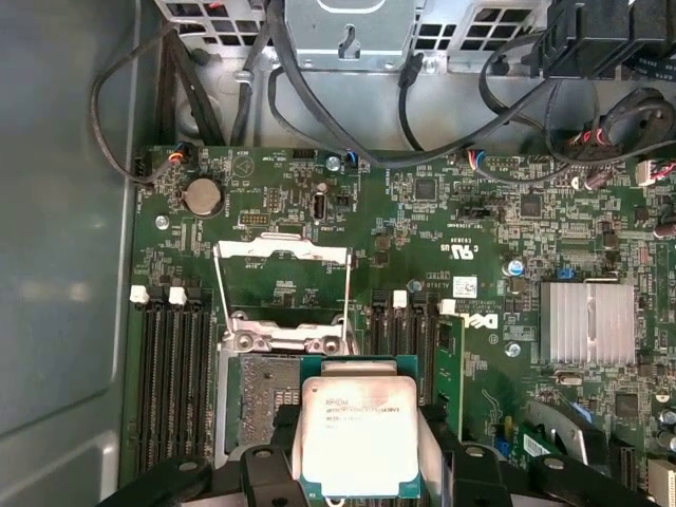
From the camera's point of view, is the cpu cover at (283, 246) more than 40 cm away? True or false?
false
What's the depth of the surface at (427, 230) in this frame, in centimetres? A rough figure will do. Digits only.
23
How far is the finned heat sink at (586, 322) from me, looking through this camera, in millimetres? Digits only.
213
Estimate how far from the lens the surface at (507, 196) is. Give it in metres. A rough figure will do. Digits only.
0.23
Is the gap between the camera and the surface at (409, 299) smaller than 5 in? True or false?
false
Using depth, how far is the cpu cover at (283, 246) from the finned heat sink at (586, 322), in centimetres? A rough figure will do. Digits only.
16
